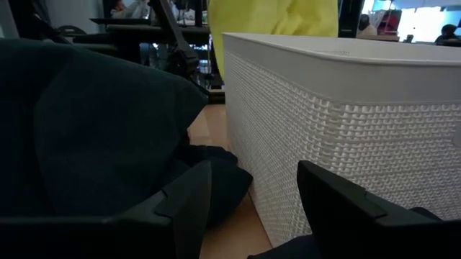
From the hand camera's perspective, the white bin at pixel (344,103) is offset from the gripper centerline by 2.3 centimeters up.
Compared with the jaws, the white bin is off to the right.
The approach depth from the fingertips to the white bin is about 3.3 centimeters.
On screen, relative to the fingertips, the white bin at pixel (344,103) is higher.
